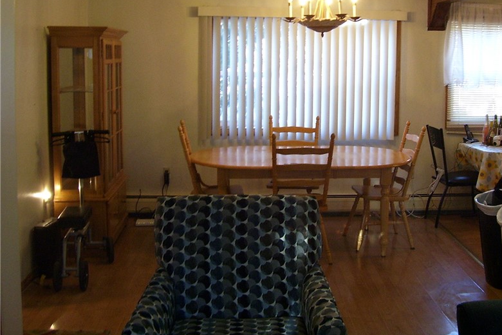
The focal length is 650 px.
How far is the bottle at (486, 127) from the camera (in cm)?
637.1
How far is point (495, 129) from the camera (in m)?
6.280
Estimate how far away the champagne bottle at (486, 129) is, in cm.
637.1
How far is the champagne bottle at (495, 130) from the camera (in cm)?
631.9
